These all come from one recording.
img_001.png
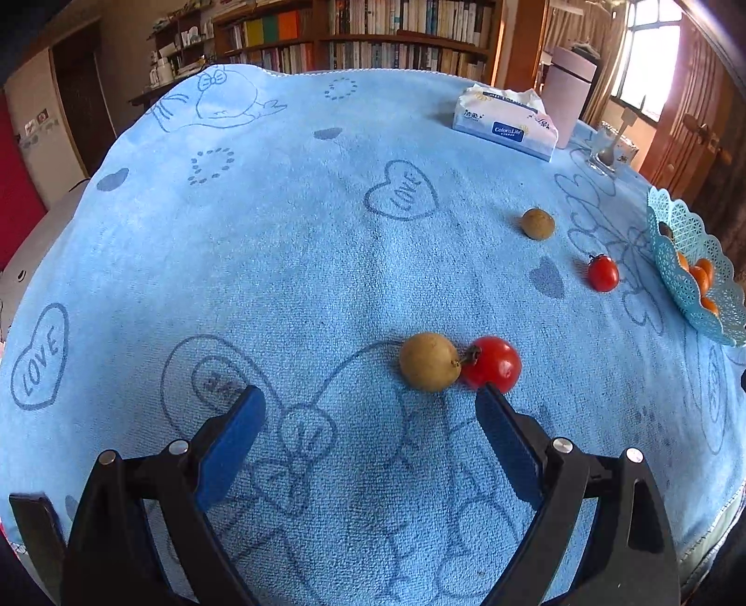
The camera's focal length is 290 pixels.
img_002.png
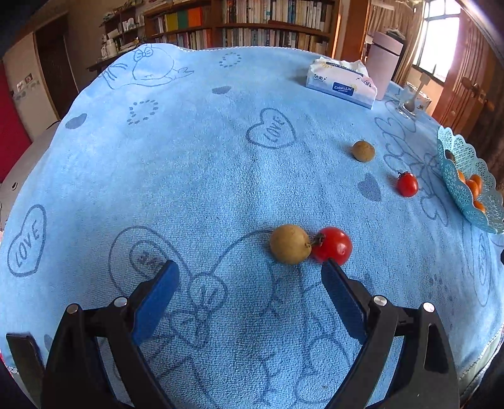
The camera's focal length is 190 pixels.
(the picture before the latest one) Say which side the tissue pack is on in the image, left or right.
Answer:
right
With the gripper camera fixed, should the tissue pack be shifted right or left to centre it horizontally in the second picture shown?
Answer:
left
